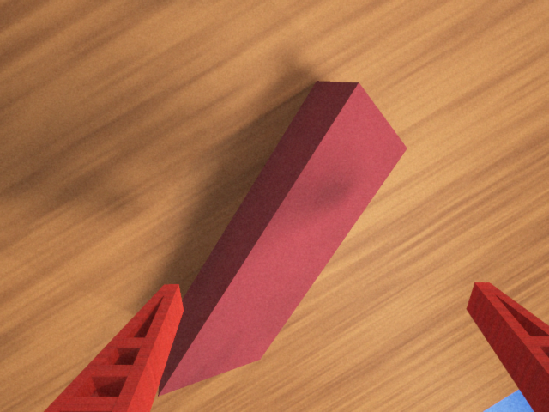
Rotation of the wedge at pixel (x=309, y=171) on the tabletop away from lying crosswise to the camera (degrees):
57°
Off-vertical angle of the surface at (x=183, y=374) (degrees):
55°
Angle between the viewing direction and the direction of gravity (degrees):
24°
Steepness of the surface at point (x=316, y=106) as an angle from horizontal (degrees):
90°
